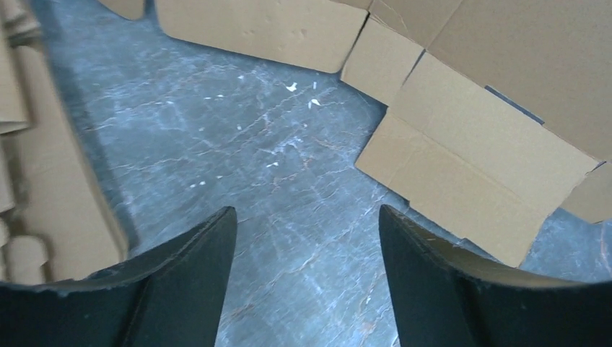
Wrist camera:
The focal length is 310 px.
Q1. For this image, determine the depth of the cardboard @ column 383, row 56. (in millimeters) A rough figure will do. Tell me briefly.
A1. 278mm.

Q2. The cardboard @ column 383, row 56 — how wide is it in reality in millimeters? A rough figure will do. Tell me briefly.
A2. I'd estimate 54mm.

